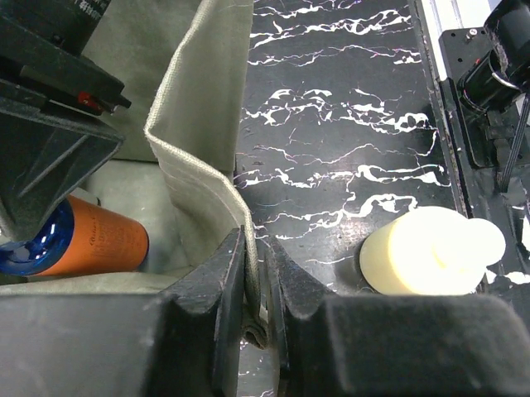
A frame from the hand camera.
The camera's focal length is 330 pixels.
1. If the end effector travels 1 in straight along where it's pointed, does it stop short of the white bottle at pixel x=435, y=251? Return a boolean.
True
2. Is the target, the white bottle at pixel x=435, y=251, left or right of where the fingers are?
Right
